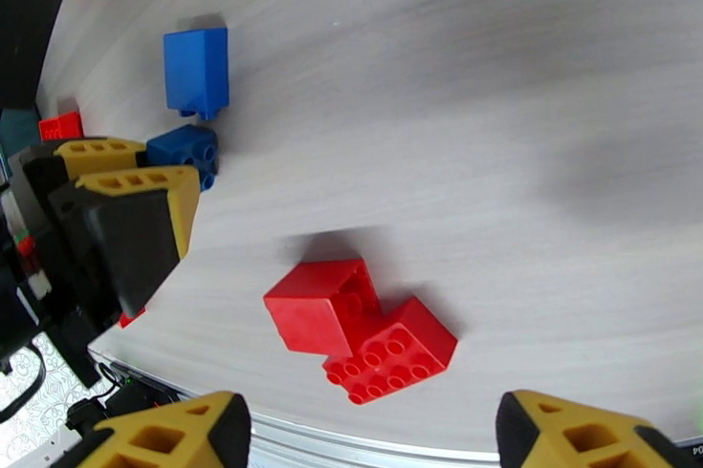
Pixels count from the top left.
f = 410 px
**Is the tipped red brick at [316, 309] to the right of the fingers? True or false?**
False

**The studs-up red brick at [397, 357] needs to end up where the tipped red brick at [316, 309] is; how far left/right, up/down and forward/back should it go by the camera's axes?**
Left by 3.4 centimeters, then up by 2.4 centimeters, then back by 0.9 centimeters

